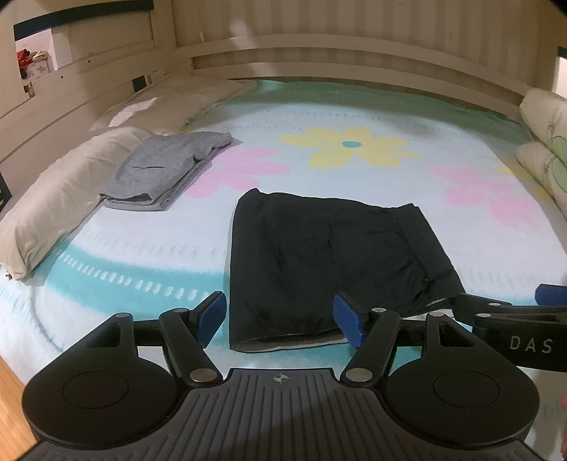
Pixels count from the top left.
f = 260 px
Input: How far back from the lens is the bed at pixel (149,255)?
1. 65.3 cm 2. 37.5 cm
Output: 2.
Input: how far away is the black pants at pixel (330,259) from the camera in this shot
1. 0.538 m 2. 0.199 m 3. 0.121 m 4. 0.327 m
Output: 4.
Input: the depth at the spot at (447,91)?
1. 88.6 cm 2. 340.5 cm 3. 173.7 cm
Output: 1.
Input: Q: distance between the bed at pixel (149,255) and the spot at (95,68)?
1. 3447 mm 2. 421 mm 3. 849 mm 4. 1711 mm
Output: 3.
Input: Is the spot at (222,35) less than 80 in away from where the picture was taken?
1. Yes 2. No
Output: 1.
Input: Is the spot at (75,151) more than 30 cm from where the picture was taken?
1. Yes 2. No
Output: 1.
